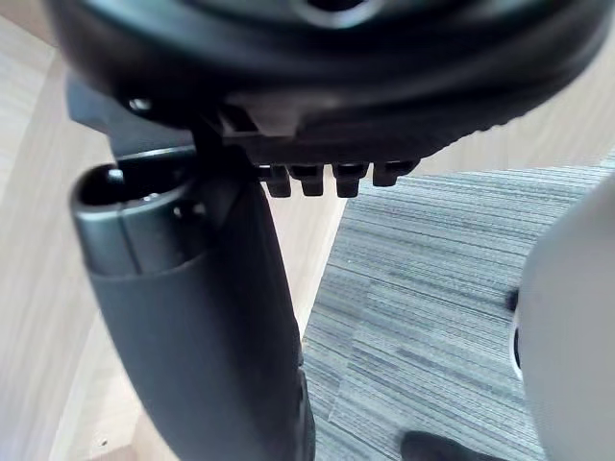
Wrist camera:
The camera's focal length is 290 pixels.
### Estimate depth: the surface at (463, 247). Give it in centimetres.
It's about 60.6 cm away.

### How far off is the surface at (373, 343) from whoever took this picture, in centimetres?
It's roughly 64.2 cm from the lens.

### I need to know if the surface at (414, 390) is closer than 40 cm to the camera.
no

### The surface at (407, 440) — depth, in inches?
22.4 in, roughly.

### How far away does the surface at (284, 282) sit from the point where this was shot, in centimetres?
Estimated at 7.8 cm.

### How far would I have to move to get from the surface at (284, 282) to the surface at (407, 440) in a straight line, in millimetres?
Straight line: 654 mm.

